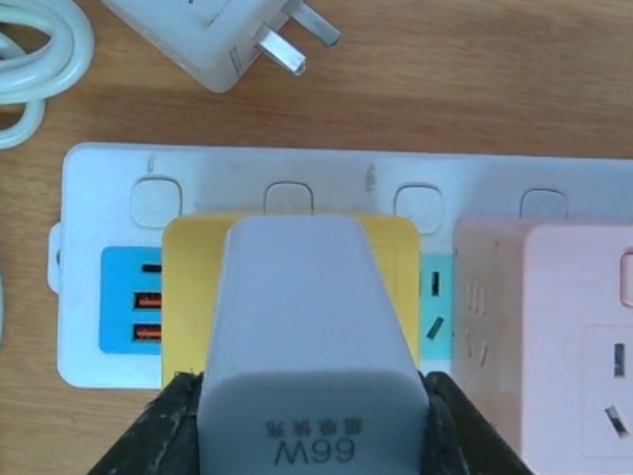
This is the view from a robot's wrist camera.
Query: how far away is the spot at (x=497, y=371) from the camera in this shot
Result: Roughly 0.161 meters.
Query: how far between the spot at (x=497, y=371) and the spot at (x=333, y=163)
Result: I get 0.082 meters.
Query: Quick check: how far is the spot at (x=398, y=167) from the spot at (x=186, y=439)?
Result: Straight line: 0.142 meters.
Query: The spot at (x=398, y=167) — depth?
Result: That's 0.204 meters.
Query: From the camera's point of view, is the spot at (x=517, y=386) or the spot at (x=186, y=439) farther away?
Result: Looks like the spot at (x=517, y=386).
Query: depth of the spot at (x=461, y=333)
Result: That's 0.194 meters.
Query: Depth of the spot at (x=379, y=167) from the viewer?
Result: That's 0.204 meters.
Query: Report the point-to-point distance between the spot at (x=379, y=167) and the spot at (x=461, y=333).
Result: About 0.058 meters apart.
